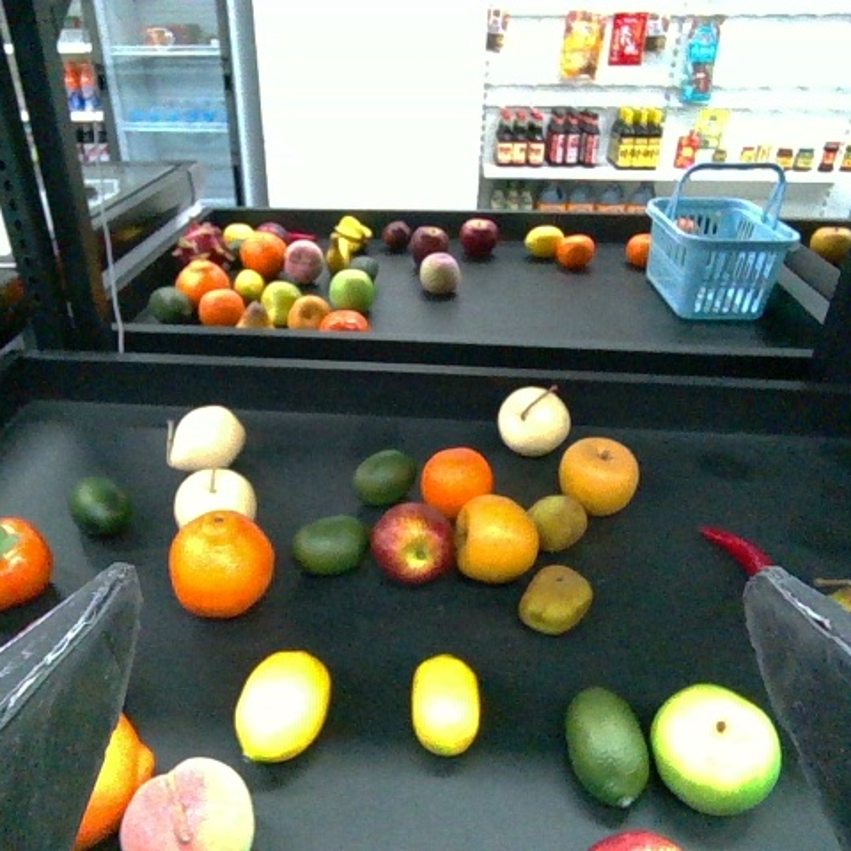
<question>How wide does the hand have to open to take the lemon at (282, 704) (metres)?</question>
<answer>0.071</answer>
